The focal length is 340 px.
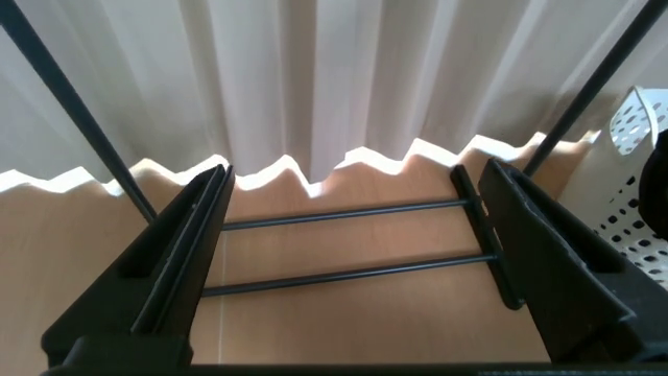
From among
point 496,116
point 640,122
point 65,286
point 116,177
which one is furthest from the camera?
point 496,116

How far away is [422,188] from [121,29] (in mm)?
796

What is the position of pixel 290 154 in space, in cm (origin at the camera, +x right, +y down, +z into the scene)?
(-11.3, -9.1, 94.8)

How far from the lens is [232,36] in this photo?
62.8cm

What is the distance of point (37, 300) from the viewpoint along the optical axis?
761mm

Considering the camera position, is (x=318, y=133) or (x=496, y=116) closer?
(x=318, y=133)

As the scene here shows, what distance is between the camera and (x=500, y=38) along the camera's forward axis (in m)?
0.719

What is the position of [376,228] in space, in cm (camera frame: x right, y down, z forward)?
(11.8, 10.8, 89.5)

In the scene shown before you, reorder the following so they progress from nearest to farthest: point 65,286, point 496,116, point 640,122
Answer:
point 640,122
point 65,286
point 496,116

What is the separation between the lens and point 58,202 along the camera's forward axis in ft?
3.016

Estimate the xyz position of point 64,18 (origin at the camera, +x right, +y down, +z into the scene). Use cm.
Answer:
(-48.9, -30.8, 61.6)

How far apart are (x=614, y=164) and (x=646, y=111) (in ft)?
0.422

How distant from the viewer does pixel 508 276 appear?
2.575ft

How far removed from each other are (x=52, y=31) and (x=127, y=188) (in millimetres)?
351

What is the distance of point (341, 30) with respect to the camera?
629 millimetres

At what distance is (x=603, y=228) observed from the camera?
0.752 meters

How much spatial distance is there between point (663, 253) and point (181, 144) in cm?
110.0

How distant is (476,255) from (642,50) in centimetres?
62.7

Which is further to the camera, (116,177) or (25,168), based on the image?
(25,168)

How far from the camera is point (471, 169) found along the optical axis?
3.385 feet

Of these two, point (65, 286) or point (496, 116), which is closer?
point (65, 286)

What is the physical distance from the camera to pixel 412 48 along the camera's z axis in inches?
28.11

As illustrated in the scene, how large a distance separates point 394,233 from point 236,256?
0.403 metres
